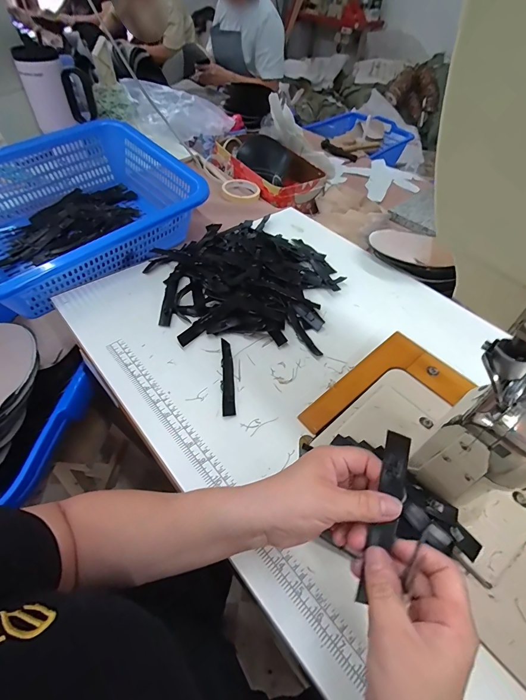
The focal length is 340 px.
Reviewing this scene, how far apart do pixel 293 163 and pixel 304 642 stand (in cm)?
96.5

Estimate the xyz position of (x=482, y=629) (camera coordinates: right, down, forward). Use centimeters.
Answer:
(19.6, 24.9, 30.6)

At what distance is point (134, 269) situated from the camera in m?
0.60

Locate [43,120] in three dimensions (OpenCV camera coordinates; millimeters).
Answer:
(-520, -546, 816)

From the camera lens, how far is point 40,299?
0.55m

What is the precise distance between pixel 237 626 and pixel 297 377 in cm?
78.1

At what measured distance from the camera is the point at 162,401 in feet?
1.44

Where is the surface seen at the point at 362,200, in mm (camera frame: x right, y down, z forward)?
(249, -375, 862)

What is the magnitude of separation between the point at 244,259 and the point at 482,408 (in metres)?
0.43

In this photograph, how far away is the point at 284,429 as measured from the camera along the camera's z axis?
421 mm

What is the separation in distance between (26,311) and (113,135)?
44.4cm

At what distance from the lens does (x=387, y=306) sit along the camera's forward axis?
1.942ft

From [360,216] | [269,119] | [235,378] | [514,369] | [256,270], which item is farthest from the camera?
[269,119]

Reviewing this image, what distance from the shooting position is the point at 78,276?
0.56 m

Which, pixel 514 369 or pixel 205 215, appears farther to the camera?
pixel 205 215

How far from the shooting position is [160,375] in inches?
18.20

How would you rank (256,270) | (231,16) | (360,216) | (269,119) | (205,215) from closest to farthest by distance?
1. (256,270)
2. (205,215)
3. (360,216)
4. (269,119)
5. (231,16)

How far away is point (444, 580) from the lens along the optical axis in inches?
9.14

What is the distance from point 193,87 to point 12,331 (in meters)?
1.48

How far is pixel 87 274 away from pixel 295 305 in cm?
35.1

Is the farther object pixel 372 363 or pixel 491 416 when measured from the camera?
pixel 372 363

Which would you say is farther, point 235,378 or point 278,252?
point 278,252

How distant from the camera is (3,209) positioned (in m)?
0.67
